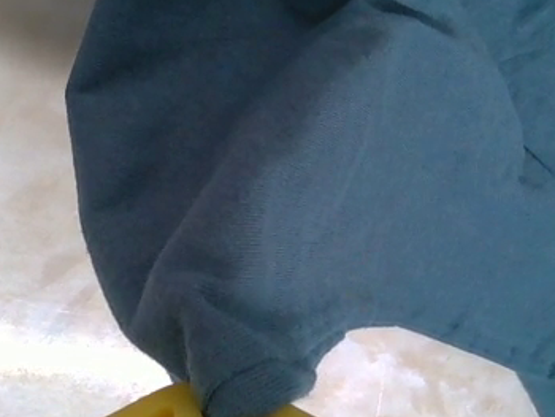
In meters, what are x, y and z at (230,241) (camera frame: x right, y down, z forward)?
(-0.008, 0.005, 0.102)

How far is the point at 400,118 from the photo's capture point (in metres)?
0.205

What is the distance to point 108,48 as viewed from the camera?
0.163 meters

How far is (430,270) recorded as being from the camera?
0.251 m

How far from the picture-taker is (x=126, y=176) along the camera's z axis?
0.151 metres

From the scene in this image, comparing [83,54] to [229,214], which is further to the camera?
[83,54]

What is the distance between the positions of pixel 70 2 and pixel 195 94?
1.73 inches

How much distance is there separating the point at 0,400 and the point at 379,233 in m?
0.138

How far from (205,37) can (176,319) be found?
0.103 m

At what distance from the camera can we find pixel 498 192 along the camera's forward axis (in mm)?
255

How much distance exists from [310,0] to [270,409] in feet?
0.453

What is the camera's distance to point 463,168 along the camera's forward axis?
237mm

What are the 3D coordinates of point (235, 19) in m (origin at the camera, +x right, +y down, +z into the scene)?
(-0.012, -0.055, 0.181)

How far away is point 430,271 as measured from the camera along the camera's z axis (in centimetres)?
25.1

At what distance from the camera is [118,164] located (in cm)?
15.2

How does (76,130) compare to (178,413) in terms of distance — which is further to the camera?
(76,130)

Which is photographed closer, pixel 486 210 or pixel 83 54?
pixel 83 54
